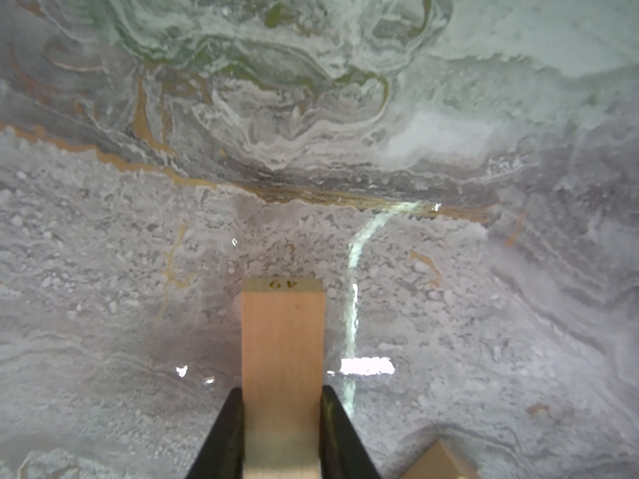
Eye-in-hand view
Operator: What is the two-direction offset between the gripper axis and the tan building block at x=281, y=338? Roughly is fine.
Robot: 0 cm to the left; 3 cm up
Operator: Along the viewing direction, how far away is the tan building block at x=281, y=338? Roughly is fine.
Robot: ~8 cm
